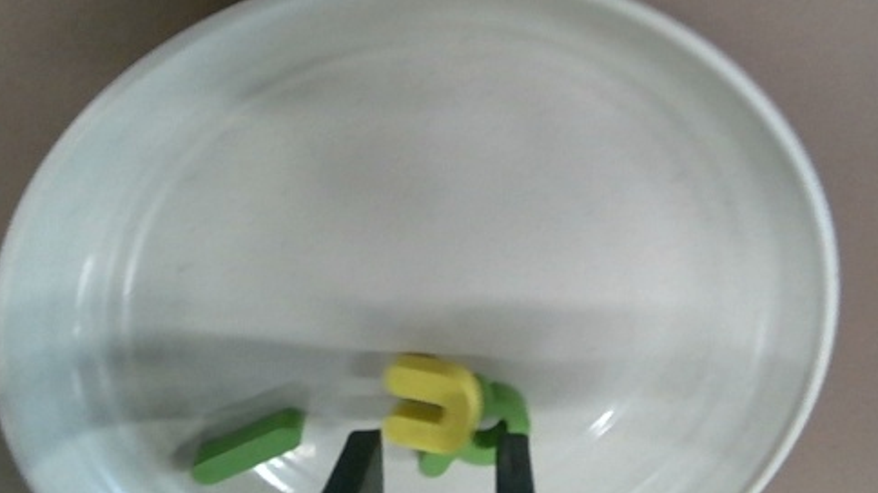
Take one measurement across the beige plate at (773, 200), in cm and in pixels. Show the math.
Actual span ≈ 18.5 cm
Edges: (1, 261), (835, 250)
Span in the image = √((835 − 1)² + (261 − 250)²) = 834 px
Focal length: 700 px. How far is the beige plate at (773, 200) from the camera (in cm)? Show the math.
Distance from the camera = focal length × actual span ÷ span in the image = 700 × 18.5 ÷ 834 = 15.5 cm
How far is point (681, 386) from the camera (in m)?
0.20
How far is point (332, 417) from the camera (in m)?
0.20
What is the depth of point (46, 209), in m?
0.14
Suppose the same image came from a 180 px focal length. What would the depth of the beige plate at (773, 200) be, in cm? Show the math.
Distance from the camera = focal length × actual span ÷ span in the image = 180 × 18.5 ÷ 834 = 4.0 cm
